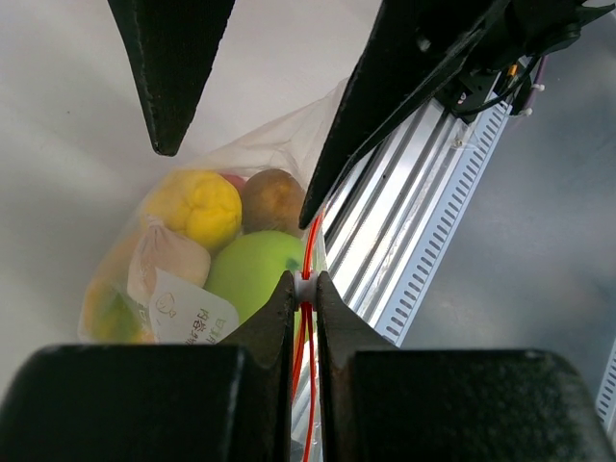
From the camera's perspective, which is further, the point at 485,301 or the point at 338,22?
the point at 485,301

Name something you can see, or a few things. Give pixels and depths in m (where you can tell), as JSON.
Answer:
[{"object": "yellow fruit", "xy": [195, 207], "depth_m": 0.241}, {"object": "zipper", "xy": [310, 245]}, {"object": "brown kiwi", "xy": [270, 199], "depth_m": 0.260}, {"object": "green apple", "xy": [253, 271], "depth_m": 0.222}]

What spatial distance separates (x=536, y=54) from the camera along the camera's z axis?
419mm

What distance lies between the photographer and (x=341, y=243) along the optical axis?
1.319ft

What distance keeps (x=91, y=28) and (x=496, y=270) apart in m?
0.51

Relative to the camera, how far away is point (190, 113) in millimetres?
139

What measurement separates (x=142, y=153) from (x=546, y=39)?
1.401 feet

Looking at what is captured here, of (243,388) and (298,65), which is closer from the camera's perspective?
(243,388)

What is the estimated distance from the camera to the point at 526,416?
1.17 inches

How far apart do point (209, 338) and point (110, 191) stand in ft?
0.67

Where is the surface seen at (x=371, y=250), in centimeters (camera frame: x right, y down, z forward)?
(6.6, 1.8, 41.5)

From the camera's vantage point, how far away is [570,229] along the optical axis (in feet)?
1.77

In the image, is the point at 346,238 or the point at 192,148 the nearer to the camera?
the point at 192,148

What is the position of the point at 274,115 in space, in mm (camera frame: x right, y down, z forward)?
(-37, -119, 378)

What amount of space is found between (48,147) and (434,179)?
39.2 cm

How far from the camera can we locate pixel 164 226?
0.23 metres

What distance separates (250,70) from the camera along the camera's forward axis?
37.3 centimetres

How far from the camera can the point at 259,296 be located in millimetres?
215
